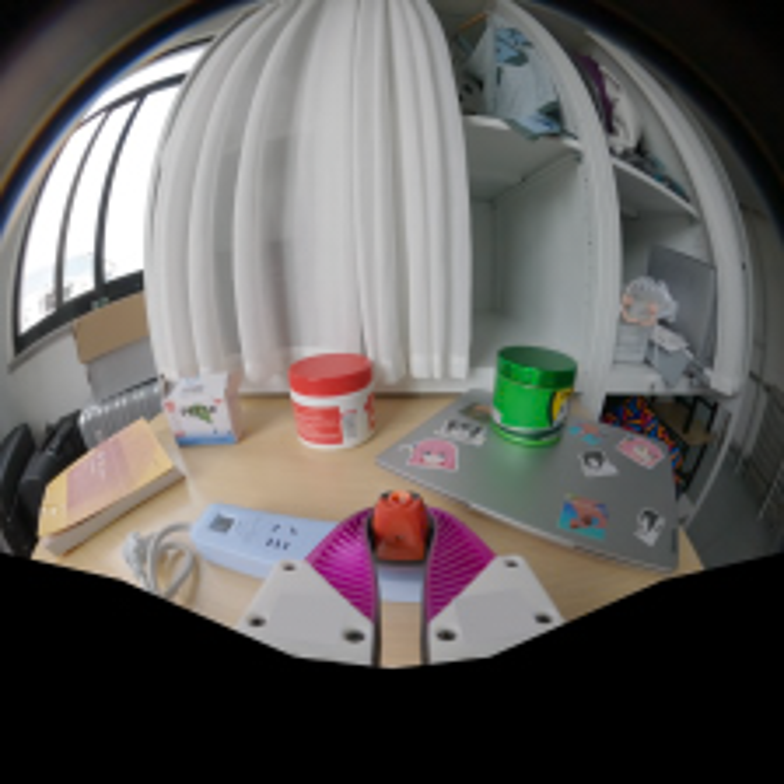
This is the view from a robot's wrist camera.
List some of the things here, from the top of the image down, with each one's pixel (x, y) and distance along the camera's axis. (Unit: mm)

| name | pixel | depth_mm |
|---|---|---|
| green jar | [533, 383] | 274 |
| white jar with red lid | [330, 393] | 303 |
| cardboard box | [197, 411] | 319 |
| silver laptop | [603, 491] | 219 |
| white power strip | [243, 540] | 174 |

